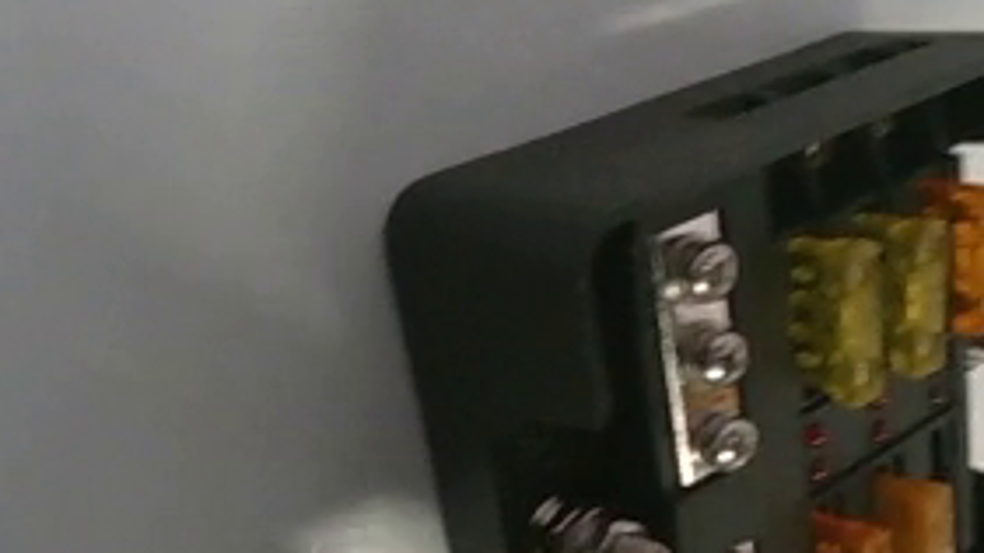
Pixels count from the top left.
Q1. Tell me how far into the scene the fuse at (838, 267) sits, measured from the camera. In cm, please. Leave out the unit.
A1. 15.1

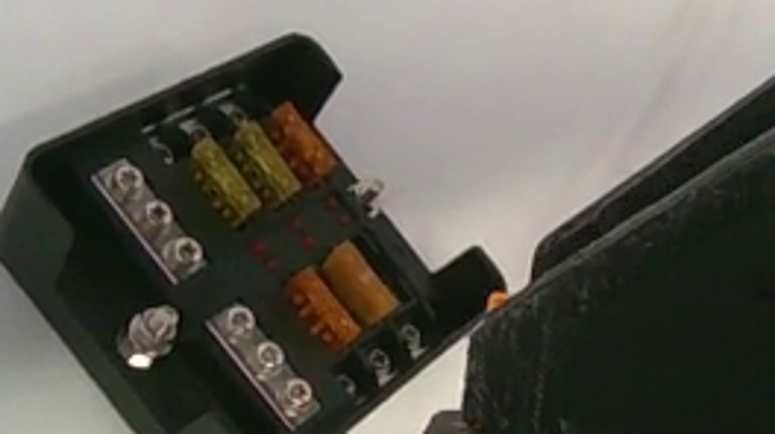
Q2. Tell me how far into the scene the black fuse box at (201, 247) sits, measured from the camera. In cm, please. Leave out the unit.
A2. 25.3

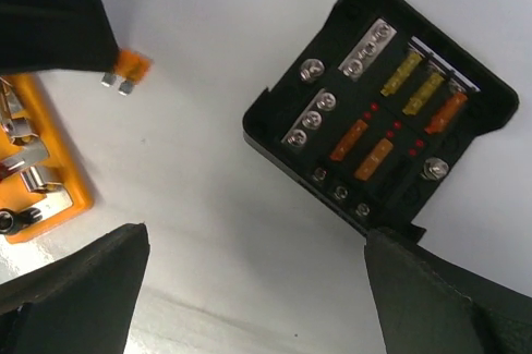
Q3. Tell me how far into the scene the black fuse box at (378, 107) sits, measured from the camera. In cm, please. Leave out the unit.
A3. 18.2

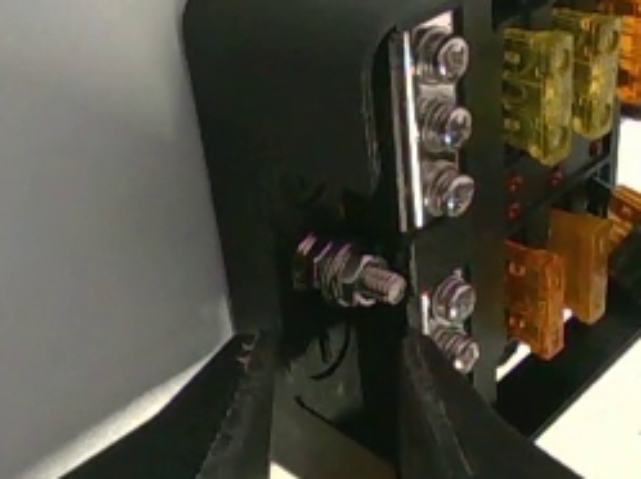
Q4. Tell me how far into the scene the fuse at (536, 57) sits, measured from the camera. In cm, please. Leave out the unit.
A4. 13.7

